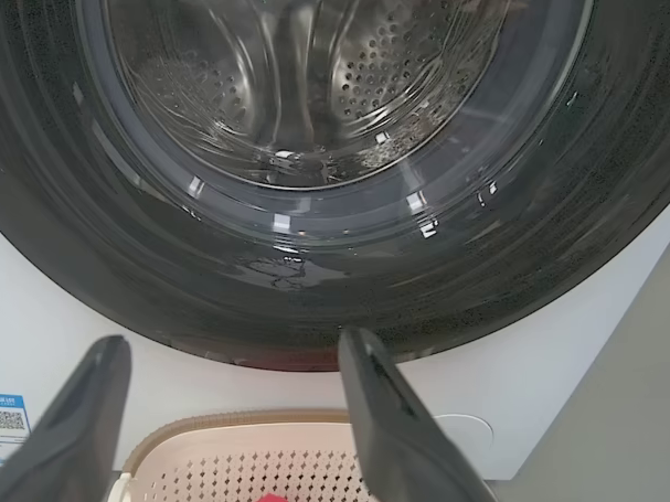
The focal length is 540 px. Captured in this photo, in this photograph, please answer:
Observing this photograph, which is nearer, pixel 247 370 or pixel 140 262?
pixel 140 262

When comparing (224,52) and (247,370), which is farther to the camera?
(247,370)

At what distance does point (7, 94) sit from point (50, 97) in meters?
0.022

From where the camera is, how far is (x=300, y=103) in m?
0.336

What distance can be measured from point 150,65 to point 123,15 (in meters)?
0.031

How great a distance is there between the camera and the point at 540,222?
0.363 metres

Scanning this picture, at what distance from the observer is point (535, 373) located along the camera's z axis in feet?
1.619

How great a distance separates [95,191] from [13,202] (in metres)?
0.045

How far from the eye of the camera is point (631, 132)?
0.335 m

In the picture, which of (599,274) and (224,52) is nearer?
(224,52)

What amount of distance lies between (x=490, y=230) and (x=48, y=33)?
0.944 ft

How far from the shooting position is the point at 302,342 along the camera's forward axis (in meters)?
0.378

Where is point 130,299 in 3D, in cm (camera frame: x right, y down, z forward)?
(-13.1, 3.2, 33.1)

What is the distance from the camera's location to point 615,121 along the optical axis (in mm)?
333

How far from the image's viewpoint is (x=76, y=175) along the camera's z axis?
0.289m

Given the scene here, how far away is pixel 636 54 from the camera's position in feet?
1.027

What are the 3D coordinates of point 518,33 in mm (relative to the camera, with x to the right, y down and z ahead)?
(103, -125, 325)

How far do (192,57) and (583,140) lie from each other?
0.771 ft

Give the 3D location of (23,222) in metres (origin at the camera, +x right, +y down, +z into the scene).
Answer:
(-0.179, -0.016, 0.287)

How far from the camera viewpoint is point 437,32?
32.3cm

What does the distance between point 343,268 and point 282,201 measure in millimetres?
62
